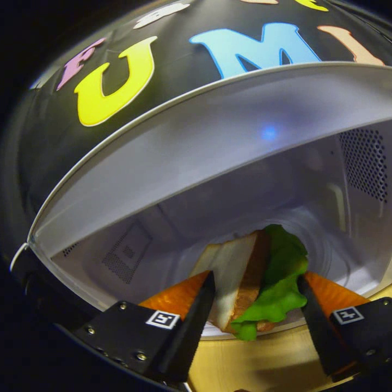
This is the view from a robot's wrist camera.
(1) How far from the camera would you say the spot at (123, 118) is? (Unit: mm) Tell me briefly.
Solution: The spot at (123, 118) has a depth from the camera of 406 mm.
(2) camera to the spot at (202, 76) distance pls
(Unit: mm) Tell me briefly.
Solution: The distance between the lens and the spot at (202, 76) is 347 mm.
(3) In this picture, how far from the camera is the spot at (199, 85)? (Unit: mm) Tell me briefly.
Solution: The spot at (199, 85) is at a depth of 357 mm.
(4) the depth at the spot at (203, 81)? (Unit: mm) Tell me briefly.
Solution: From where the picture was taken, the spot at (203, 81) is about 351 mm away.
